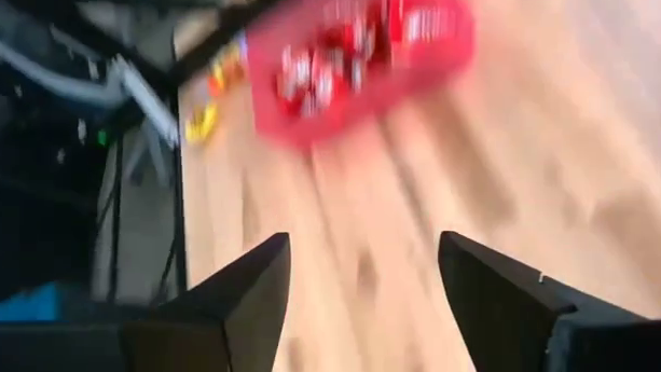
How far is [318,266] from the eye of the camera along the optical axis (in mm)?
383

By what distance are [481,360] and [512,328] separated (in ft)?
0.062

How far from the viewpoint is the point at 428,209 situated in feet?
1.122

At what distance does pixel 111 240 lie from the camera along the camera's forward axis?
210.7cm

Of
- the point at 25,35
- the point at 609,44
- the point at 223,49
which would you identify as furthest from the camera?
the point at 25,35

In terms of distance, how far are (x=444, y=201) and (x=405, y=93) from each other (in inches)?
4.99

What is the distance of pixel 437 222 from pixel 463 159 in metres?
0.068

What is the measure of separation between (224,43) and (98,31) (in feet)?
0.606

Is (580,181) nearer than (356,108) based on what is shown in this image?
Yes

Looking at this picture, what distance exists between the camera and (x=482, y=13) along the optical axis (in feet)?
1.257

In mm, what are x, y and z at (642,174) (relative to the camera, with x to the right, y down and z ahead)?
(242, -9, 265)

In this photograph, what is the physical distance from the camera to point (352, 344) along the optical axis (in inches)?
13.22

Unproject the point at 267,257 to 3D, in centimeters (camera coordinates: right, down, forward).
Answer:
(-1.5, 1.7, 8.5)

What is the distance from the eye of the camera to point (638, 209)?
25.8cm

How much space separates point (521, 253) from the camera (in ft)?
0.949

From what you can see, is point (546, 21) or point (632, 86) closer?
point (632, 86)

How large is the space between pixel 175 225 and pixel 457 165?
1.360 ft

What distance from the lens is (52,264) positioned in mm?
1906

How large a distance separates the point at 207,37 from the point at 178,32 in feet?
0.403

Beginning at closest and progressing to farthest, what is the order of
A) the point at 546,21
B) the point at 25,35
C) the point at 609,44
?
the point at 609,44
the point at 546,21
the point at 25,35

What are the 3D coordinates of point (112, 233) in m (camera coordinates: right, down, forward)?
(-1.319, 0.288, 2.127)

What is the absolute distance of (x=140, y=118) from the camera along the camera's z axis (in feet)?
2.233

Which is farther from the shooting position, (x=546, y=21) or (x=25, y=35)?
(x=25, y=35)
